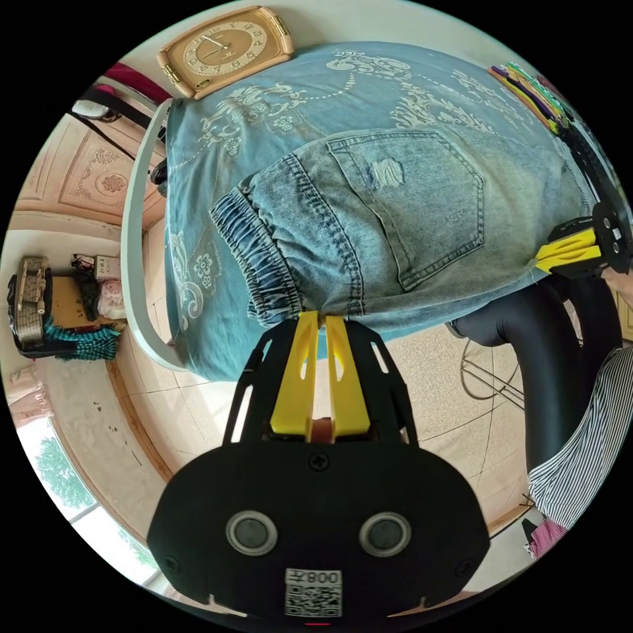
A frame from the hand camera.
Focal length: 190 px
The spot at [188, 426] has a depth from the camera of 1.206 meters.
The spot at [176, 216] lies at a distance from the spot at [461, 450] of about 1.826 meters.
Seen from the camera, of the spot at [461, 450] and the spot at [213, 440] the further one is the spot at [213, 440].
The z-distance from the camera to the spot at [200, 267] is 0.295 meters.
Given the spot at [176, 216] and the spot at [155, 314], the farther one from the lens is the spot at [155, 314].
